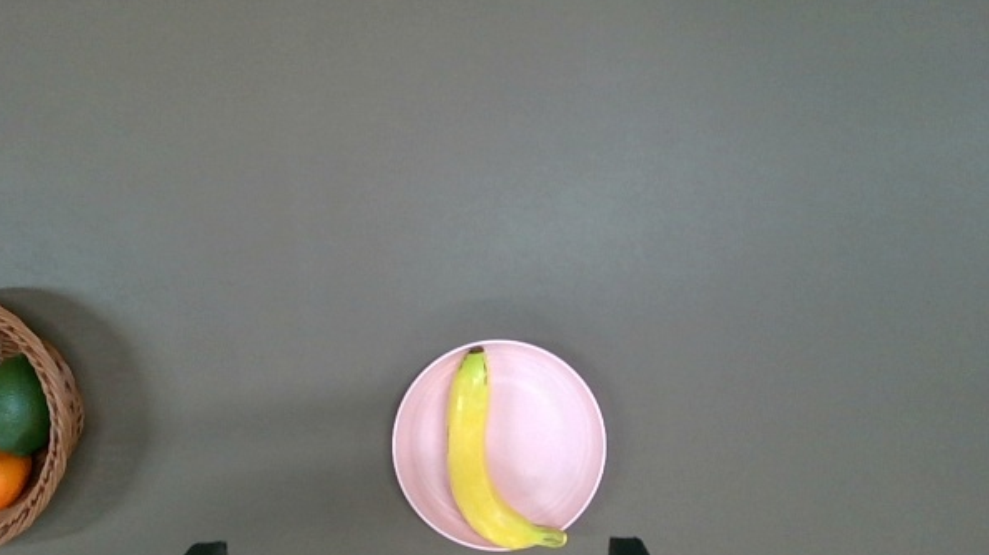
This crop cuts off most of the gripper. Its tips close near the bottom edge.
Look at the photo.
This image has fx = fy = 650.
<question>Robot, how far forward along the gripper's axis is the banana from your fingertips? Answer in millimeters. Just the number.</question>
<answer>404</answer>
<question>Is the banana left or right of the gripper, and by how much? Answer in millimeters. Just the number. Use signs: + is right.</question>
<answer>43</answer>
